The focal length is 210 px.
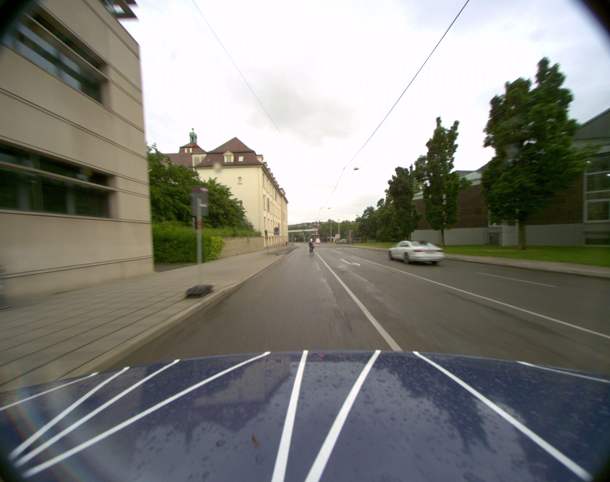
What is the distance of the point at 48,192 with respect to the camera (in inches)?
262

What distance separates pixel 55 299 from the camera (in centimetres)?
624

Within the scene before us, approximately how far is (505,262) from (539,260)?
4.84 feet

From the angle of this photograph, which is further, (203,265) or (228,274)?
(203,265)

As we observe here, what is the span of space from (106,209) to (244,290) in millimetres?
6481

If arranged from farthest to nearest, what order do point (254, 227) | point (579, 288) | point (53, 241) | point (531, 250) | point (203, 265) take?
point (254, 227)
point (531, 250)
point (203, 265)
point (579, 288)
point (53, 241)

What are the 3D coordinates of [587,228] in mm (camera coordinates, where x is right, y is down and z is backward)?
(25800, -1342, -19623)

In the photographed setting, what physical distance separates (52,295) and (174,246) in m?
10.3

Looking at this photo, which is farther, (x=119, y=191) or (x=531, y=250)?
(x=531, y=250)

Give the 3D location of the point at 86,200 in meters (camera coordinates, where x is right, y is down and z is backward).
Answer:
(-7.99, -1.55, -7.81)

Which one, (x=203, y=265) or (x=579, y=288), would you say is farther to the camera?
(x=203, y=265)

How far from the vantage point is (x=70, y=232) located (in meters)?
6.73

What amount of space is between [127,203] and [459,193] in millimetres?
31872

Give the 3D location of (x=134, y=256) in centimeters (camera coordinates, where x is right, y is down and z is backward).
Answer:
(-741, 57, -926)

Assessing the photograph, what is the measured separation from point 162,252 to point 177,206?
492 cm

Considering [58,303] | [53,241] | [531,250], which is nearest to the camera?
[58,303]

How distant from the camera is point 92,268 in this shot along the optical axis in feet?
24.4

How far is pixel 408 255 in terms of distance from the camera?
13224 millimetres

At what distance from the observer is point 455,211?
2701 cm

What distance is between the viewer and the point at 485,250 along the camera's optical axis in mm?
21164

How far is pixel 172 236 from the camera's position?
16.1m

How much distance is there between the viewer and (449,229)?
27500 mm

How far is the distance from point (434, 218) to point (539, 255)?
14608 millimetres
